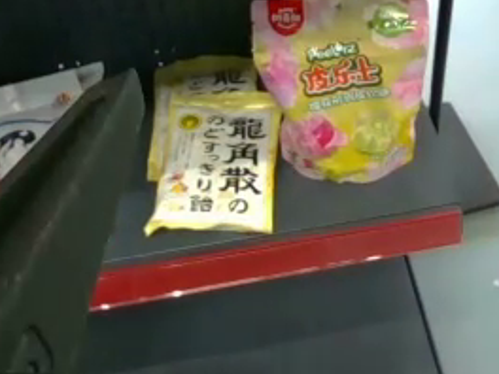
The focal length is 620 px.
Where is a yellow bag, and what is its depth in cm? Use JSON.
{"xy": [223, 125], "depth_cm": 72.0}
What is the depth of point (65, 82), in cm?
72.5
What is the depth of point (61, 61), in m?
0.785
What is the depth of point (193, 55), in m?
0.819
